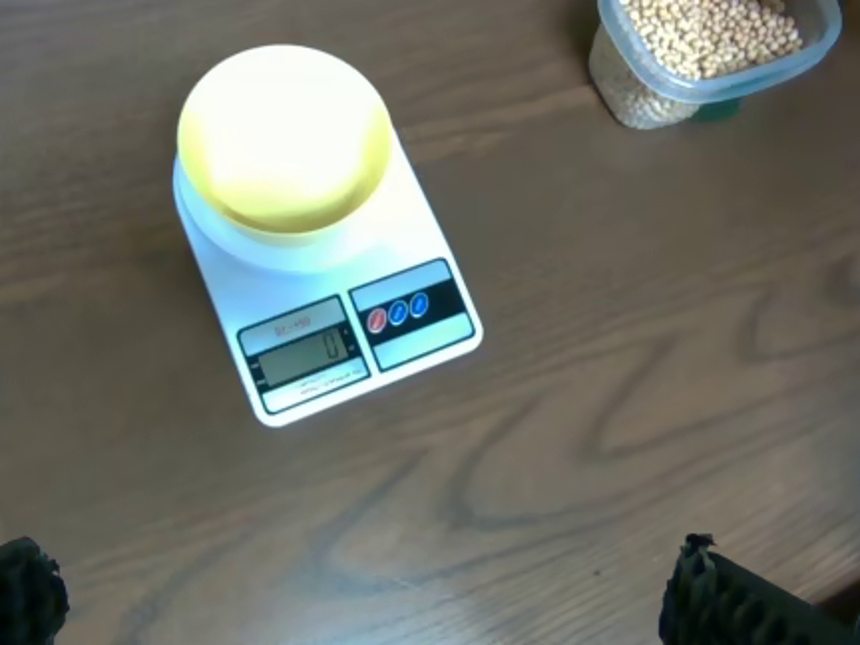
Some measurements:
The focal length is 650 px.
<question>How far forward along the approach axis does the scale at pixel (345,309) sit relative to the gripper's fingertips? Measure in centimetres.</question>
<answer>30.3 cm</answer>
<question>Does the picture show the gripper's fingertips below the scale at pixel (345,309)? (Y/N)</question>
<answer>Y</answer>
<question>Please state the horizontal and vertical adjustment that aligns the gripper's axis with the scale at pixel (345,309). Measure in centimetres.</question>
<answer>left: 1.5 cm and down: 7.7 cm</answer>
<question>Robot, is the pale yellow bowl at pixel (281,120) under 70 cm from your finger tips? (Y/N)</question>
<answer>Y</answer>
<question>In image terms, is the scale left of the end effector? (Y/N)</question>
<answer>Y</answer>
